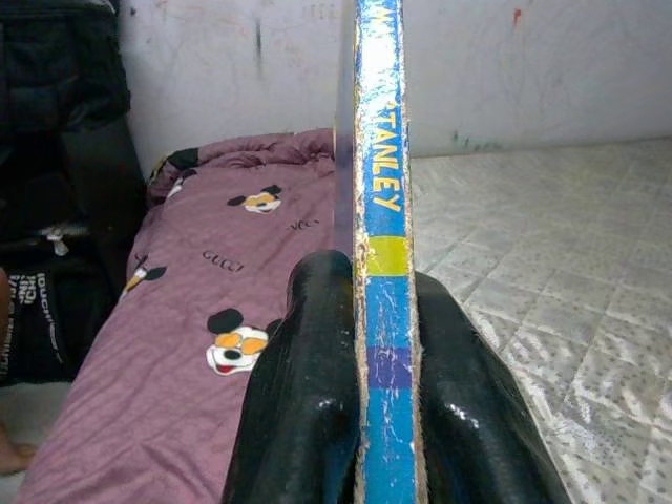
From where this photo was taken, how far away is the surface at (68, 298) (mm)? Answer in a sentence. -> The range from the camera to the surface at (68, 298) is 1015 mm.
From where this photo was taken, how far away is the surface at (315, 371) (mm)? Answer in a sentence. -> In camera coordinates, the surface at (315, 371) has a depth of 60 mm.
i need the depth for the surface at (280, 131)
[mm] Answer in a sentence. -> The distance from the camera to the surface at (280, 131) is 1243 mm.
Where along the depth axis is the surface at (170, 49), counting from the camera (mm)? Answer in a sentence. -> The surface at (170, 49) lies at roughly 1111 mm from the camera.
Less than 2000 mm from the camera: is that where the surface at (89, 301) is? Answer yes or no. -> yes
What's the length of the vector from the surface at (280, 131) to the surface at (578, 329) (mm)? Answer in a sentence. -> The surface at (280, 131) and the surface at (578, 329) are 927 mm apart.
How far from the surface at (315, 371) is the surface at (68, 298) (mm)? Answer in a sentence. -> The distance separating the surface at (68, 298) and the surface at (315, 371) is roughly 1151 mm.
